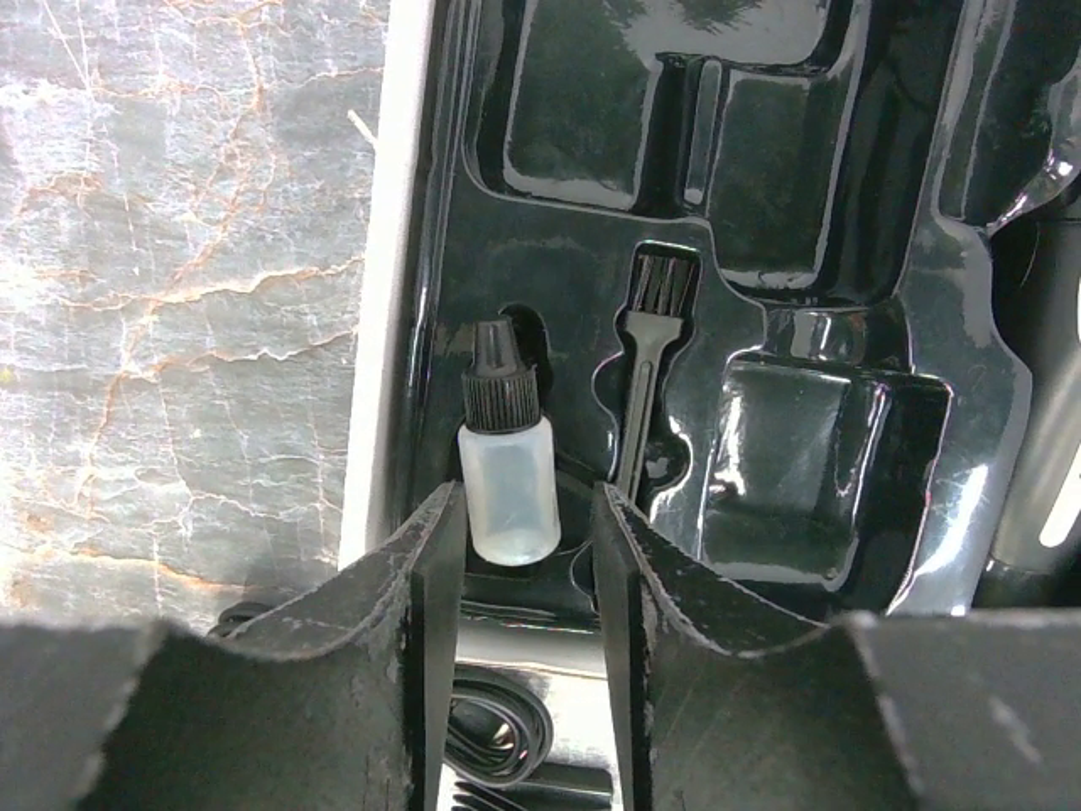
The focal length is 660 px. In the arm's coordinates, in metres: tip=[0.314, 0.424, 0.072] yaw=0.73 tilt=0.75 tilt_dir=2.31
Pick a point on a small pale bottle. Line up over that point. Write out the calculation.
Small pale bottle: pixel (504, 438)
Where the gripper would land: (528, 499)
Offset right in the picture ≈ -0.005 m
Offset up in the picture ≈ 0.014 m
Picture right, in the arm's axes = (cos(yaw), sin(yaw)) = (cos(0.73), sin(0.73)) = (0.745, 0.667)
Picture up, in the arm's axes = (-sin(yaw), cos(yaw)) = (-0.667, 0.745)
Move = offset right × picture right + offset up × picture up = -0.005 × (0.745, 0.667) + 0.014 × (-0.667, 0.745) = (-0.013, 0.007) m
Target = tip + move = (0.314, 0.424) + (-0.013, 0.007) = (0.301, 0.431) m
Distance to move = √((-0.013)² + 0.007²) = 0.015 m
Already lined up (within 0.02 m)? 0.015 < 0.02, so yes
